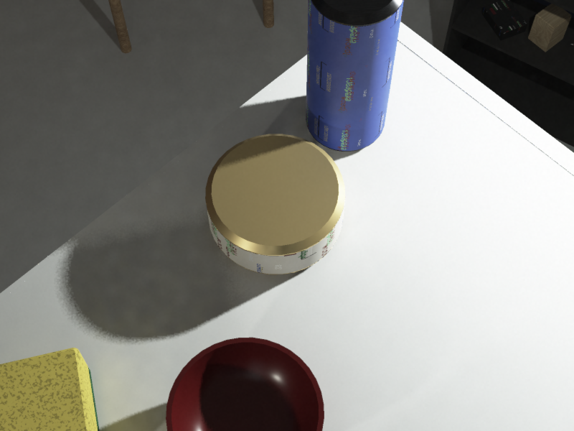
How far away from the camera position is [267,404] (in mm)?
533

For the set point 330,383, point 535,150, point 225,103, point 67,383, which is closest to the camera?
point 67,383

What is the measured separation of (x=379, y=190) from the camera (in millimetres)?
604

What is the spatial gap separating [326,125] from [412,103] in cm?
7.7

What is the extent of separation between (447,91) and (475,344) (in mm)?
183

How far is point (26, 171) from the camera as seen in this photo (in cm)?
226.5

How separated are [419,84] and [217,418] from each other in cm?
26.9

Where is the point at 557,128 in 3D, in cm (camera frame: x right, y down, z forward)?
(66.5, -21.3, 230.6)

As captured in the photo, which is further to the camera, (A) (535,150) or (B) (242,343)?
(A) (535,150)

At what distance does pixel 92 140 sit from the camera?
2.307 metres

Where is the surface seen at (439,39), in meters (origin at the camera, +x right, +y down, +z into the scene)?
(0.399, -0.459, 2.451)

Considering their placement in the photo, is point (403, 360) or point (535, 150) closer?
point (403, 360)

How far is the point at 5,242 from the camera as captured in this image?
217.3 centimetres

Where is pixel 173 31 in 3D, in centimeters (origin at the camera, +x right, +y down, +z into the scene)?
(-29.8, -48.3, 246.9)

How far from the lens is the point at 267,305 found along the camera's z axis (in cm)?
56.6

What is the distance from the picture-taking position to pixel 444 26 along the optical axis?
2472 mm

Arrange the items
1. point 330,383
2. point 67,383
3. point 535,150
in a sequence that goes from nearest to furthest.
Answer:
point 67,383, point 330,383, point 535,150

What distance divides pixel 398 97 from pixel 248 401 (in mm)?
236

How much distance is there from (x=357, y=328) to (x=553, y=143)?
187 mm

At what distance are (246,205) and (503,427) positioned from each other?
19.5 cm

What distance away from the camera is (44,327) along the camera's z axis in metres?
0.560

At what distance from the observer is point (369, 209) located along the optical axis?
0.598 m

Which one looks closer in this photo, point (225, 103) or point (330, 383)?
point (330, 383)
